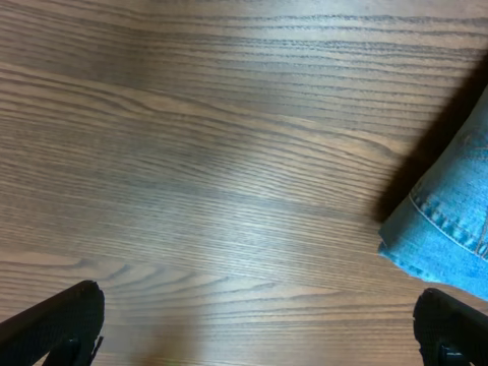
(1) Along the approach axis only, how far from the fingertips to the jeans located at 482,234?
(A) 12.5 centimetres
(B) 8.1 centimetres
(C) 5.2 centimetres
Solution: (A)
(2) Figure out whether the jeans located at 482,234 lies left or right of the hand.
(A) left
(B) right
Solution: (B)
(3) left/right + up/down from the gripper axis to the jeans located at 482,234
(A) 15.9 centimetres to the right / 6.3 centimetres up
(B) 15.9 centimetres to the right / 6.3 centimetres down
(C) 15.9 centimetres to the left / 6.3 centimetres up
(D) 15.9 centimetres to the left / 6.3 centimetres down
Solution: (B)
